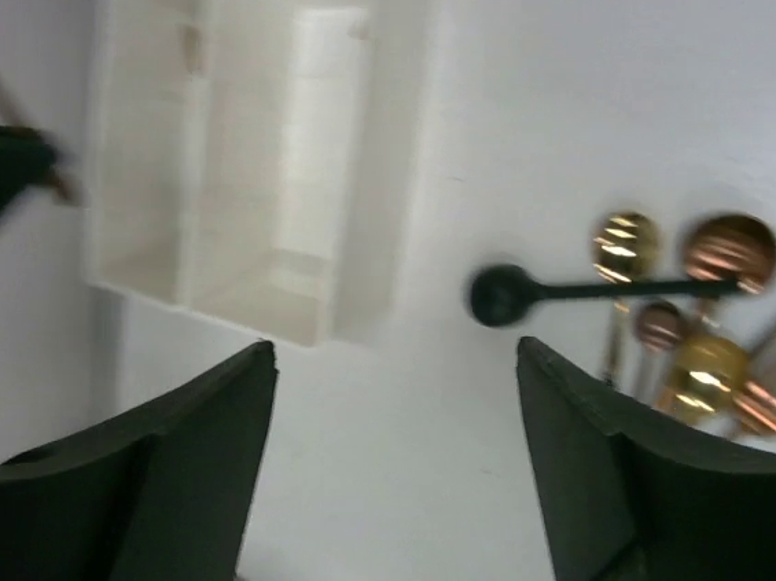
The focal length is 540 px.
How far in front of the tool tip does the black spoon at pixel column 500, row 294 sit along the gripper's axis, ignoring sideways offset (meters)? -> 0.143 m
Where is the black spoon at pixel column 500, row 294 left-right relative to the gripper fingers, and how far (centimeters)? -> right 6.3 cm
